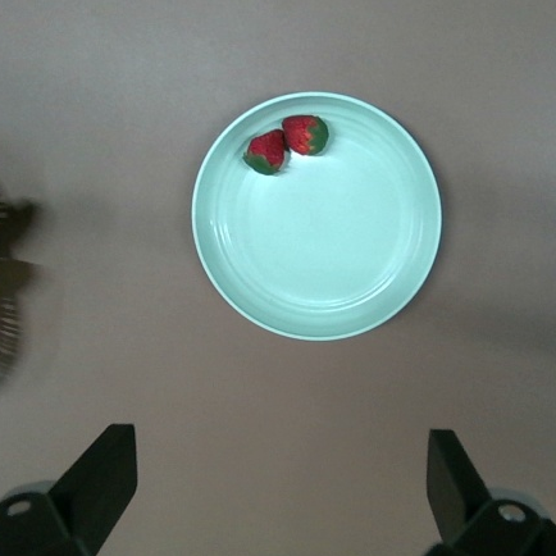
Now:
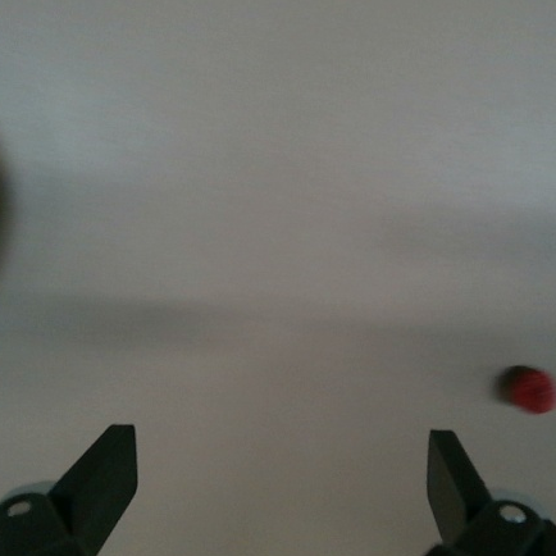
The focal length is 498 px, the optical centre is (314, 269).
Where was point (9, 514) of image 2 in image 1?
on the gripper
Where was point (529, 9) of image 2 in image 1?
out of view
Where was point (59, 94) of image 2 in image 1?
[513, 168]
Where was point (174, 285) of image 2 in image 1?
out of view
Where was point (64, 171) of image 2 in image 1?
[500, 227]
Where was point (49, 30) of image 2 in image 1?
[519, 118]
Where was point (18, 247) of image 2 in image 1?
[447, 280]
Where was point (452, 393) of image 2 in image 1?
out of view
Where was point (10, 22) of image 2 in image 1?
[490, 109]
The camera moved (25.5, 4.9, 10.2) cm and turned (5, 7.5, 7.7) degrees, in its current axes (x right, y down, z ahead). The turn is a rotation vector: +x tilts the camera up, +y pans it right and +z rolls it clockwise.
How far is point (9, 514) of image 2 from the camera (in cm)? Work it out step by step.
Match in image 1: it moves with the camera, so can't triangulate
Depth by eye ≈ 10.1 cm
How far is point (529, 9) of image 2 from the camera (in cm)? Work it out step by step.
Match in image 1: out of view, so can't triangulate
Depth by eye ≈ 31.4 cm
